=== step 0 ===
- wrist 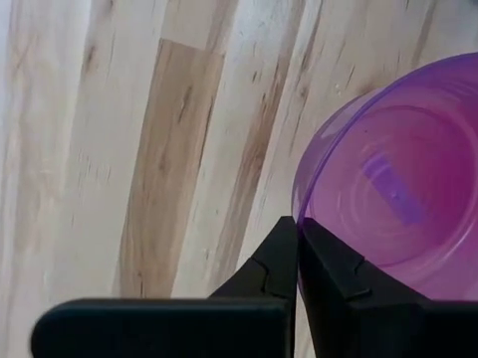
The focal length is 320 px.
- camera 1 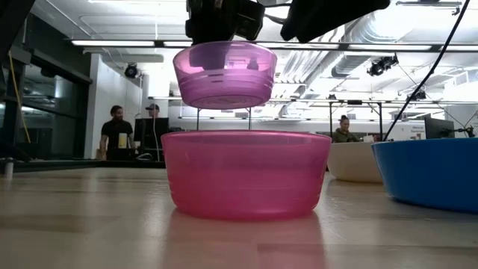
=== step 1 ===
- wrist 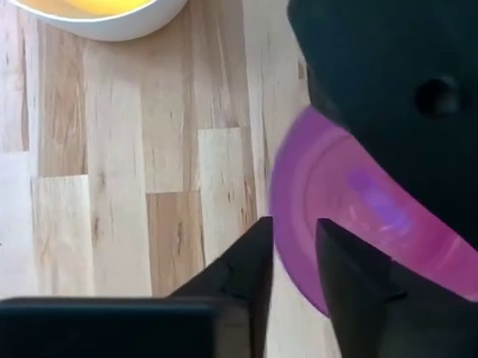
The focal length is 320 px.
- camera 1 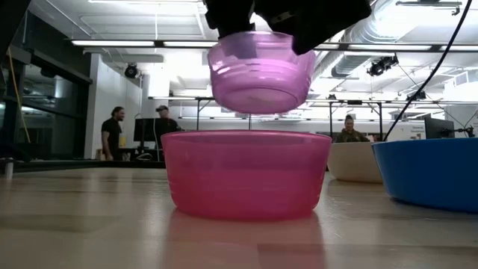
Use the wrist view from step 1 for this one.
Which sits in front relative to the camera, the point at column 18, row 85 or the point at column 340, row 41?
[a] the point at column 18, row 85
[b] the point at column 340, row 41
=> b
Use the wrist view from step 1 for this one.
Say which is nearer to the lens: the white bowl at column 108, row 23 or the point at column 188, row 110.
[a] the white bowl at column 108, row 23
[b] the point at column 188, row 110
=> a
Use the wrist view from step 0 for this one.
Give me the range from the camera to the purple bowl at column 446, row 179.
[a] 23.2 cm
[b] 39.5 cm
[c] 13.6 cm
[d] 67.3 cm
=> c
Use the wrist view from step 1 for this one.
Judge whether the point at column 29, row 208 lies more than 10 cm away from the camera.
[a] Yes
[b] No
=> a
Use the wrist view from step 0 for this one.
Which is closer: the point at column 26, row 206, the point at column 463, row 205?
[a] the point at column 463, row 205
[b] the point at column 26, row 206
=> a
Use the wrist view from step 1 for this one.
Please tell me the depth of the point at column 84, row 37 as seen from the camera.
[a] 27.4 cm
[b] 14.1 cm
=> a
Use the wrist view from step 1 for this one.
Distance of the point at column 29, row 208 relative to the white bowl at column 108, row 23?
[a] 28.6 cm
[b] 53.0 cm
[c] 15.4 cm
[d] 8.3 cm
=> c
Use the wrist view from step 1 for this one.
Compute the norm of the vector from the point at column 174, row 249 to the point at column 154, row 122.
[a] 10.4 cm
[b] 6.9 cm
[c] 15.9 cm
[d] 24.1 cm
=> a
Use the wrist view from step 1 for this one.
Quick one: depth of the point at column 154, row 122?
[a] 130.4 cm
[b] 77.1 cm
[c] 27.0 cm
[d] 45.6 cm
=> c
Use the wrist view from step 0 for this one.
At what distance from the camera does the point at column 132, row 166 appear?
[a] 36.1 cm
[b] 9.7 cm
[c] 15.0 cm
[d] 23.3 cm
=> d
